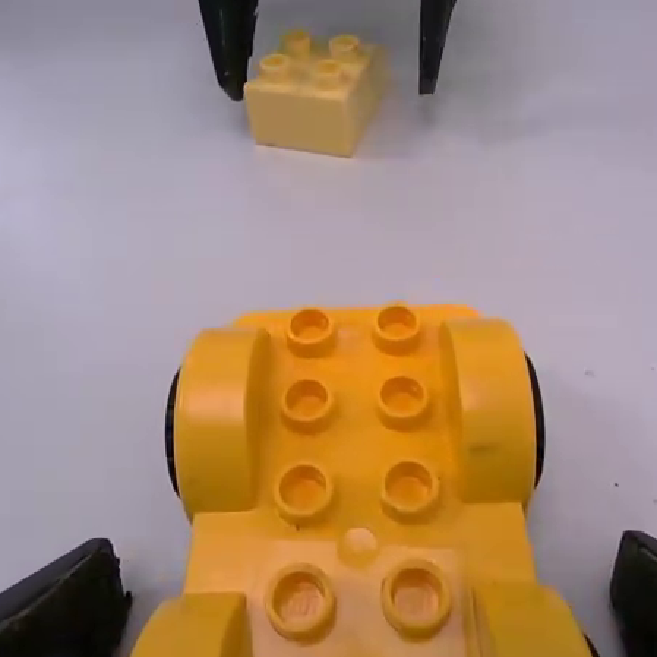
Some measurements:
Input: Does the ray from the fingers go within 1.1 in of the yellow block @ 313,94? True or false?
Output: False
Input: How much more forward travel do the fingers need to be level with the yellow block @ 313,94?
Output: 11.3 cm
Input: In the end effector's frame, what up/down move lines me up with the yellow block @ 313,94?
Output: Up by 6.9 cm
